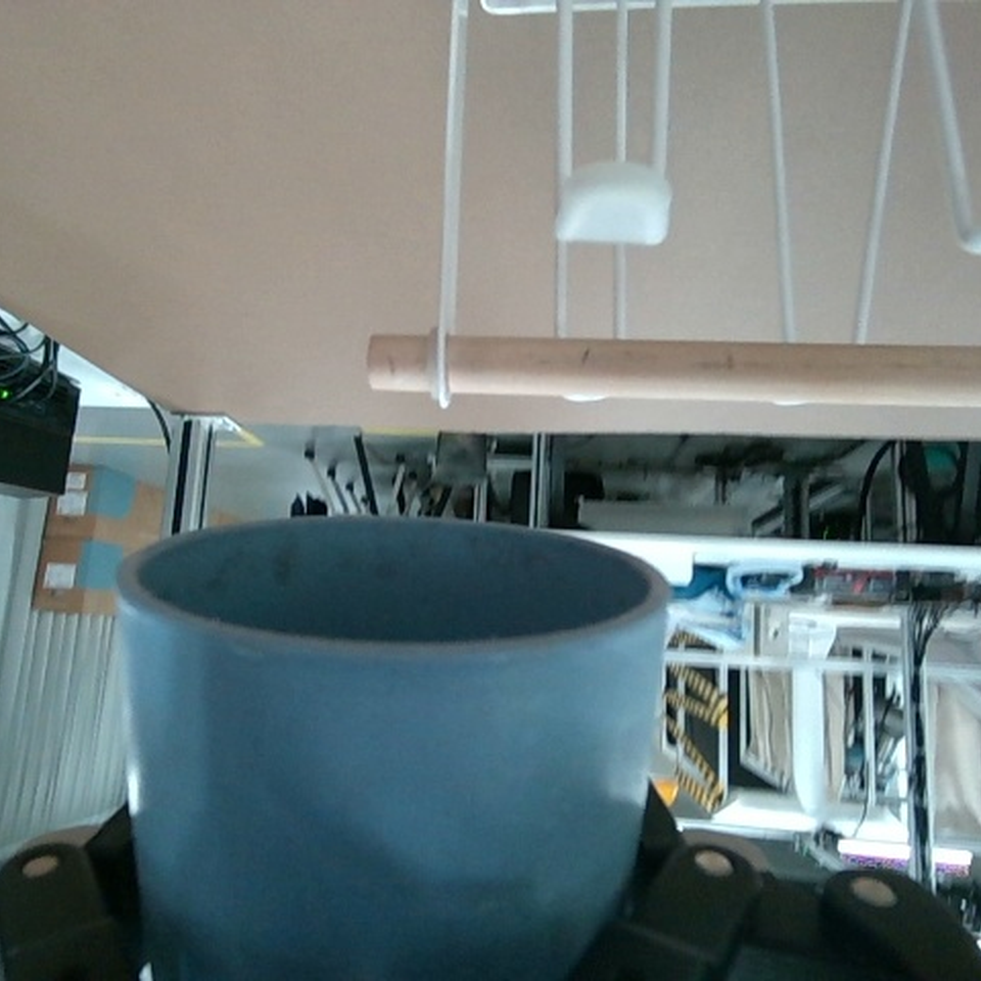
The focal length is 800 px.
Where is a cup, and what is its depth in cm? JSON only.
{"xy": [391, 759], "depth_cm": 7.7}
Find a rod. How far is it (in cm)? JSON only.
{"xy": [736, 370], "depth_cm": 17.9}
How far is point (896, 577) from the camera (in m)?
2.142
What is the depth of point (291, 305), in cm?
58.5
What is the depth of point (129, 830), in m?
0.119
